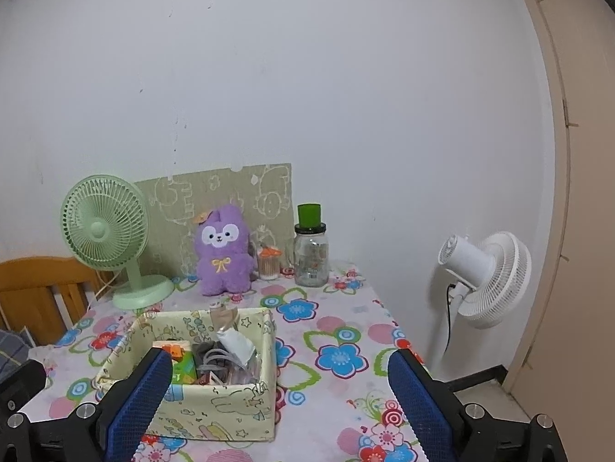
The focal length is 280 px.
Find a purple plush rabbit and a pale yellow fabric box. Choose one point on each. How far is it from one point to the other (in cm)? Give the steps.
Purple plush rabbit: pixel (223, 250), depth ≈ 65.1 cm
Pale yellow fabric box: pixel (227, 404), depth ≈ 25.7 cm
Offset in the image plane ≈ 19.9 cm
Depth offset = 65.1 − 25.7 = 39.4 cm
Distance = √(offset in the image plane² + depth offset²) = √(19.9² + 39.4²) = 44.1 cm
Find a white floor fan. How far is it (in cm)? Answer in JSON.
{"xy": [486, 274], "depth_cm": 61.7}
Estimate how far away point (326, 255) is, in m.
0.651
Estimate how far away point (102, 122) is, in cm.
60.4
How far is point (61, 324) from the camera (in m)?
0.819
